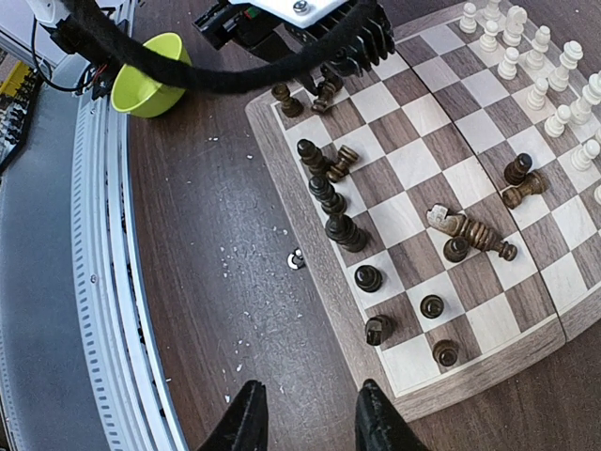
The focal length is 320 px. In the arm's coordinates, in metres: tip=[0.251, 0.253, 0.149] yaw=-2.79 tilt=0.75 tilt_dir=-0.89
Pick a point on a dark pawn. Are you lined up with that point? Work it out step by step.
Dark pawn: pixel (368, 277)
Spot straight below the gripper: (359, 353)
Offset right in the image ≈ 0.012 m
Offset up in the image ≈ 0.046 m
Image right, in the arm's axes = (cos(yaw), sin(yaw)) = (cos(-2.79), sin(-2.79)) = (-0.939, -0.344)
Image up, in the arm's axes = (-sin(yaw), cos(yaw)) = (0.344, -0.939)
Move = offset right × image right + offset up × image up = 0.012 × (-0.939, -0.344) + 0.046 × (0.344, -0.939) = (0.005, -0.047) m
New position = tip + move = (0.251, 0.253) + (0.005, -0.047) = (0.256, 0.206) m
Length of the move = √(0.005² + (-0.047)²) = 0.047 m
Lined up (within 0.02 m)? 0.047 ≥ 0.02, so no
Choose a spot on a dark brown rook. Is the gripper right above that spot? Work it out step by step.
Dark brown rook: pixel (516, 171)
Spot straight below the gripper: (359, 353)
Offset right in the image ≈ 0.115 m
Offset up in the image ≈ 0.107 m
Image right, in the arm's axes = (cos(yaw), sin(yaw)) = (cos(-2.79), sin(-2.79)) = (-0.939, -0.344)
Image up, in the arm's axes = (-sin(yaw), cos(yaw)) = (0.344, -0.939)
Move = offset right × image right + offset up × image up = 0.115 × (-0.939, -0.344) + 0.107 × (0.344, -0.939) = (-0.071, -0.140) m
New position = tip + move = (0.251, 0.253) + (-0.071, -0.140) = (0.180, 0.113) m
Length of the move = √((-0.071)² + (-0.140)²) = 0.157 m
Lined up (within 0.02 m)? 0.157 ≥ 0.02, so no
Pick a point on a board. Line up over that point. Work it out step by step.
Board: pixel (435, 126)
Spot straight below the gripper: (359, 353)
Offset right in the image ≈ 0.068 m
Offset up in the image ≈ 0.155 m
Image right, in the arm's axes = (cos(yaw), sin(yaw)) = (cos(-2.79), sin(-2.79)) = (-0.939, -0.344)
Image up, in the arm's axes = (-sin(yaw), cos(yaw)) = (0.344, -0.939)
Move = offset right × image right + offset up × image up = 0.068 × (-0.939, -0.344) + 0.155 × (0.344, -0.939) = (-0.011, -0.169) m
New position = tip + move = (0.251, 0.253) + (-0.011, -0.169) = (0.240, 0.084) m
Length of the move = √((-0.011)² + (-0.169)²) = 0.169 m
Already lined up (within 0.02 m)? 0.169 ≥ 0.02, so no
